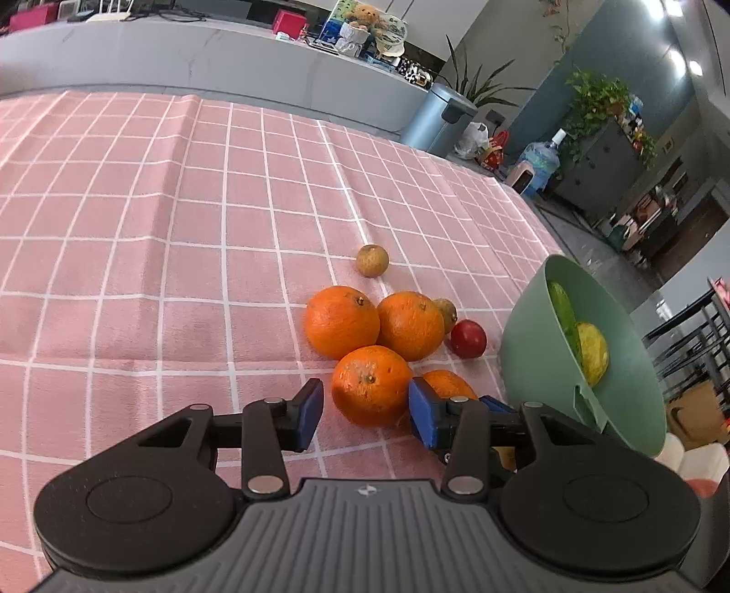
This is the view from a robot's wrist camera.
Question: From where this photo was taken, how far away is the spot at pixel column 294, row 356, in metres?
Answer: 0.190 metres.

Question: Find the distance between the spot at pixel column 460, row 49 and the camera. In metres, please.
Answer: 1.505 metres.

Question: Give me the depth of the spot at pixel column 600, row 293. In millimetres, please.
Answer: 295 millimetres.

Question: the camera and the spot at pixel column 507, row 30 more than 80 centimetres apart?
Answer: Yes.

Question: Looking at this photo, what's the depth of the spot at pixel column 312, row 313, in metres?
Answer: 0.189 metres.

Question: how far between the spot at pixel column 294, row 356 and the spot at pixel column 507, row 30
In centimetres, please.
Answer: 225.4 centimetres.

